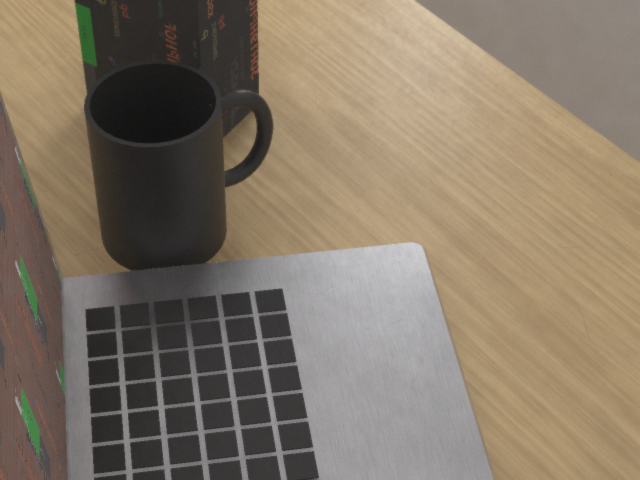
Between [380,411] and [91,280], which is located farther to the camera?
[91,280]

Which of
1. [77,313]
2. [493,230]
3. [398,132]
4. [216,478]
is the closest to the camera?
[216,478]

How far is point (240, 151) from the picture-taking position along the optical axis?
0.859 meters

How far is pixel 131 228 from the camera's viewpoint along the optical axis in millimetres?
756

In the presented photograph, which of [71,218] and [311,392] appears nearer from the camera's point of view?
[311,392]

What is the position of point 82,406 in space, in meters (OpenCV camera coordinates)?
(-0.124, 0.087, 0.697)

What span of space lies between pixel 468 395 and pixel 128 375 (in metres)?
0.181

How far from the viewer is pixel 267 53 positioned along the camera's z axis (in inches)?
36.74

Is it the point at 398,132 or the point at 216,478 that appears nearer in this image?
the point at 216,478

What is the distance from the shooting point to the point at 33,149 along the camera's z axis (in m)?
0.857

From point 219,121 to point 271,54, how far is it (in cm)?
20.8

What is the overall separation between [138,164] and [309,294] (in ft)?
0.401

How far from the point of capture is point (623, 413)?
71.5 centimetres

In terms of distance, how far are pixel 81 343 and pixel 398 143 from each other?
0.848 ft

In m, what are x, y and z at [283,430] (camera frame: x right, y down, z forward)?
(-0.019, 0.098, 0.687)

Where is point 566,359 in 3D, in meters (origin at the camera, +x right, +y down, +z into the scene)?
(0.137, 0.066, 0.741)

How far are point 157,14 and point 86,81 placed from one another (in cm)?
10.2

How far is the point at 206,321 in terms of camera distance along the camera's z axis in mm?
740

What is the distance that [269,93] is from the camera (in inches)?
35.50

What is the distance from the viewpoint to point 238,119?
87.5 cm

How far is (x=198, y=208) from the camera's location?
754 mm

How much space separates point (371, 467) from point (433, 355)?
8.2 centimetres

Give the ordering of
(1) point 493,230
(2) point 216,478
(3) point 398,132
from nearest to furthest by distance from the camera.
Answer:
1. (2) point 216,478
2. (1) point 493,230
3. (3) point 398,132
